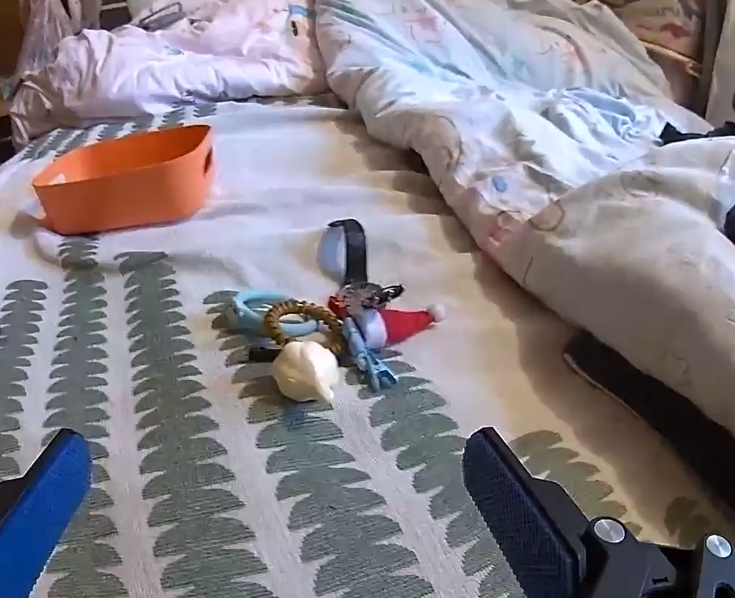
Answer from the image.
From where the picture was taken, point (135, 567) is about 6.4 inches away.
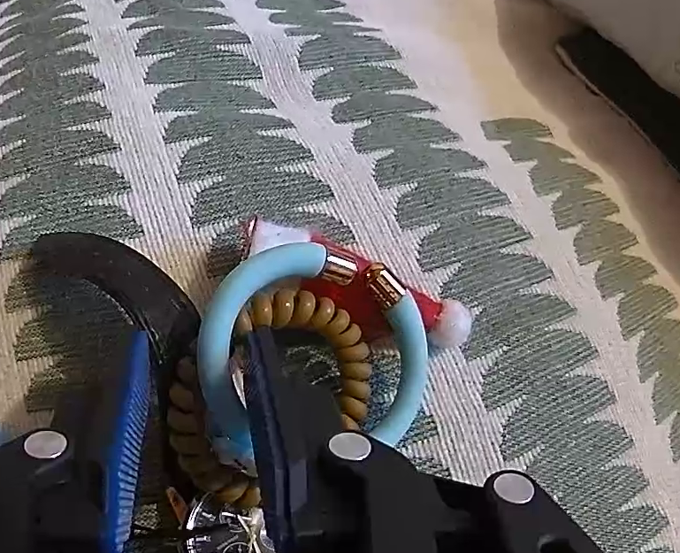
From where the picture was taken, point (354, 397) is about 5.6 inches away.
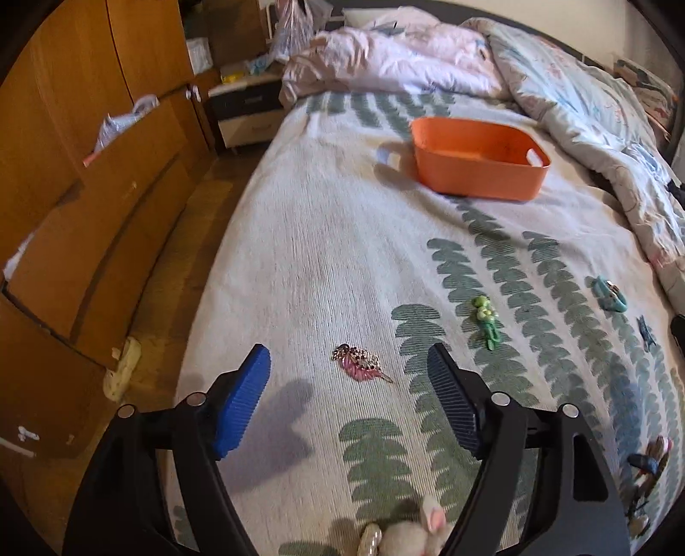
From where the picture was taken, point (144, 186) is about 24.0 inches away.
